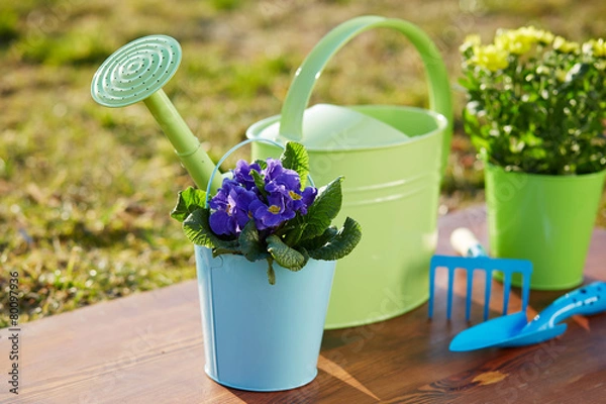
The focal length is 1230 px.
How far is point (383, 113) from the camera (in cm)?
134.9
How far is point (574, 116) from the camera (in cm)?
126.6
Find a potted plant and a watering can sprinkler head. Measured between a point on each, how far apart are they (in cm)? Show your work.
Potted plant: pixel (266, 270), depth ≈ 106.3 cm
Watering can sprinkler head: pixel (145, 86), depth ≈ 106.2 cm
Gap in the image plane ≈ 18.9 cm
Depth gap = 106.3 - 106.2 = 0.1 cm
Distance = √(gap in the image plane² + depth gap²) = √(18.9² + 0.1²) = 18.9 cm
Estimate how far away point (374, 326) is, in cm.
125.1
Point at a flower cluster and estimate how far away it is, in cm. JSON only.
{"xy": [270, 214], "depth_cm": 103.7}
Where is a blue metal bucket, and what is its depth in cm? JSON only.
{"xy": [262, 320], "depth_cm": 108.3}
